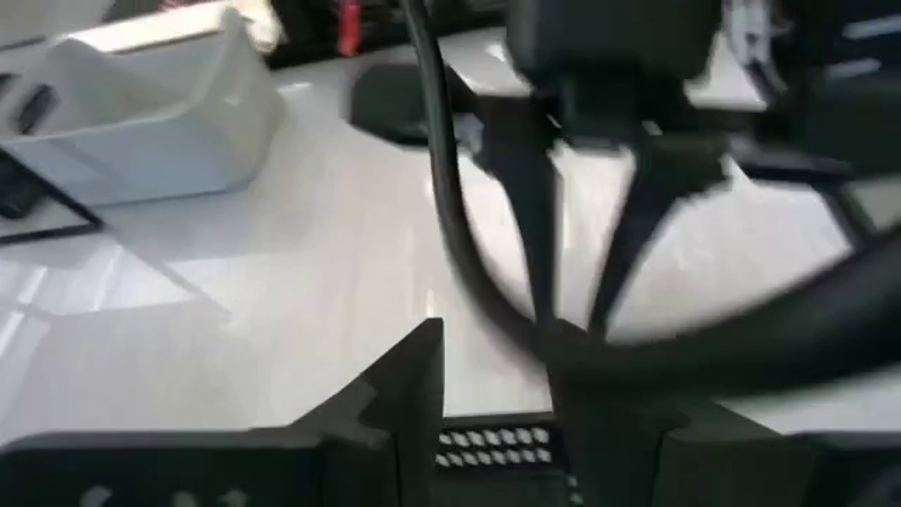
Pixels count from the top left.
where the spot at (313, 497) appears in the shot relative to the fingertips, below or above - below
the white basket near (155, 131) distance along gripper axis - 22.2cm
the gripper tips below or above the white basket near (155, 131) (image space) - below
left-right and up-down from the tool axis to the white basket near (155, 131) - left 21.5cm; up 3.1cm
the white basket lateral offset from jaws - left 21.5cm
